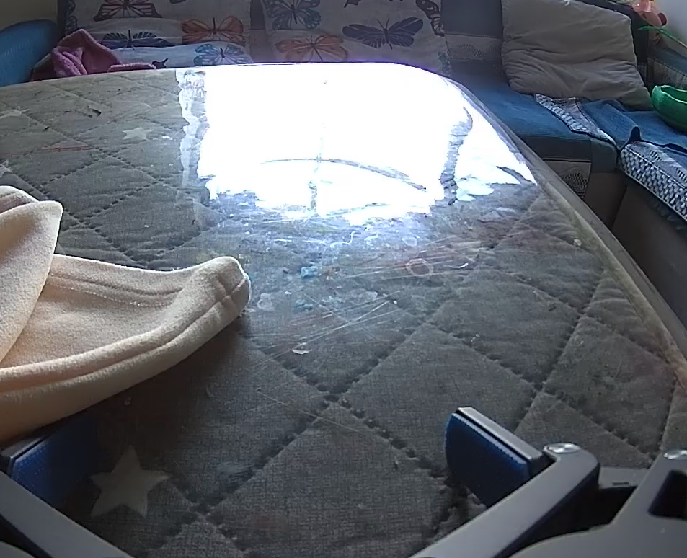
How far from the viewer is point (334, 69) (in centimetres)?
48.7

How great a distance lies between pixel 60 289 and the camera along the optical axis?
0.189 meters

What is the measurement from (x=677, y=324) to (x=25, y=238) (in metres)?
0.283

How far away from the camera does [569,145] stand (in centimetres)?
135.8

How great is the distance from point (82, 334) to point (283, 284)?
82 millimetres

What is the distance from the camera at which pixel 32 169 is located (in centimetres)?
29.1

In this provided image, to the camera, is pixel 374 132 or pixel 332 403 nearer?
pixel 332 403

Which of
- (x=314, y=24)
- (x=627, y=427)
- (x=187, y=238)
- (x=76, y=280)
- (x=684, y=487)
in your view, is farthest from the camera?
(x=314, y=24)

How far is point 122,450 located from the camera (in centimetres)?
14.4

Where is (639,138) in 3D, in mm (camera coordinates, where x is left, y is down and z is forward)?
(-893, -413, 1383)

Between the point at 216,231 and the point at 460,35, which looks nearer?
the point at 216,231

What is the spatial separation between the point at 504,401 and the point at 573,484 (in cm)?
9.8

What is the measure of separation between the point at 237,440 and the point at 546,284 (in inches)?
6.10

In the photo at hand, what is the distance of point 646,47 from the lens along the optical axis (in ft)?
5.937

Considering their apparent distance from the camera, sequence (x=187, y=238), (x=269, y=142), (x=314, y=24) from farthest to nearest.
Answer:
(x=314, y=24) → (x=269, y=142) → (x=187, y=238)

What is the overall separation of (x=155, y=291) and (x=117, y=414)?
52 mm

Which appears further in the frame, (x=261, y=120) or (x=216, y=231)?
(x=261, y=120)

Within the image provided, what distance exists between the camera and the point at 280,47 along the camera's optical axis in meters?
1.597

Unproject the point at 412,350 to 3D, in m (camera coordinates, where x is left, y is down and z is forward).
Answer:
(-0.025, 0.026, 0.191)

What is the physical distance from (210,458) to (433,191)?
0.200m

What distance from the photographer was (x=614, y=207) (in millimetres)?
1455

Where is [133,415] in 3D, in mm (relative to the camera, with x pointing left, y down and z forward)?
(65, 43, 155)

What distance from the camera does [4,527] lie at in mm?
59
